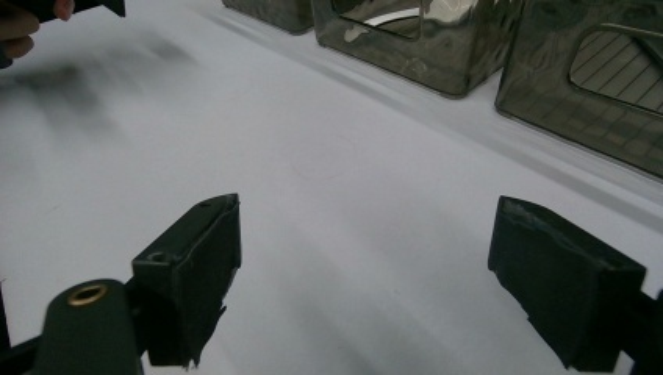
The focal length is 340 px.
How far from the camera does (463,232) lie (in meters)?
0.155

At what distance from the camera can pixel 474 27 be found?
0.191 m

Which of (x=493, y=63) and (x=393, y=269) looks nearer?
(x=393, y=269)

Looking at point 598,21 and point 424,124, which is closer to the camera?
point 598,21

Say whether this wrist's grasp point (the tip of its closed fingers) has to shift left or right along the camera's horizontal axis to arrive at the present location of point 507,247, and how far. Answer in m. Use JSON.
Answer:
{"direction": "right", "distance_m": 0.037}

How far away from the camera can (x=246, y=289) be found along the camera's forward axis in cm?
14.9

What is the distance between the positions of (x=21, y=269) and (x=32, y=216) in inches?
1.58

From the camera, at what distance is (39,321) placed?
5.94 inches

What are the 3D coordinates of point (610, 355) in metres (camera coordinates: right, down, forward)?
(0.054, 0.033, 0.065)

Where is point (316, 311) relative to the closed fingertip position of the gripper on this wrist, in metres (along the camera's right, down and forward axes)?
(-0.015, 0.044, 0.026)

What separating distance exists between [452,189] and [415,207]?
22 millimetres

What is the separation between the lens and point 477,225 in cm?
15.6

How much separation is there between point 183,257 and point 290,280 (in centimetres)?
9.1

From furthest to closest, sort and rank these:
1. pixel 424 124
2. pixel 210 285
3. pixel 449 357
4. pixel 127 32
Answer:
pixel 127 32 > pixel 424 124 > pixel 449 357 > pixel 210 285

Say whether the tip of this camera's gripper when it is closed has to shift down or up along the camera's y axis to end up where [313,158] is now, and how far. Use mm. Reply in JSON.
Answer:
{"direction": "up", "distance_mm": 24}

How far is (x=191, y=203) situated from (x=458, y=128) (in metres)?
0.161

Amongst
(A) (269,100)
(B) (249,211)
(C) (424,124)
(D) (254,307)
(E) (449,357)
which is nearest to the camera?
(E) (449,357)

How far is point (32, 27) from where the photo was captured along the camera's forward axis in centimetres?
26.7

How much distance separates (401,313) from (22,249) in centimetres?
20.0

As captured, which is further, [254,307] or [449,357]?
[254,307]

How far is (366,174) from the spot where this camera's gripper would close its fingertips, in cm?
7.7

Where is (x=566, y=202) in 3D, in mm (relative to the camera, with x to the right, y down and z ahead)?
(111, 7, 159)

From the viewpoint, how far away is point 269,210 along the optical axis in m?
0.179

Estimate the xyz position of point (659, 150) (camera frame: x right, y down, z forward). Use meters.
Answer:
(0.151, -0.017, 0.155)

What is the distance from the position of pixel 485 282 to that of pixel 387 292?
40 millimetres

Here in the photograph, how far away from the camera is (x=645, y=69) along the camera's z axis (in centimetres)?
21.9

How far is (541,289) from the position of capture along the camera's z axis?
76mm
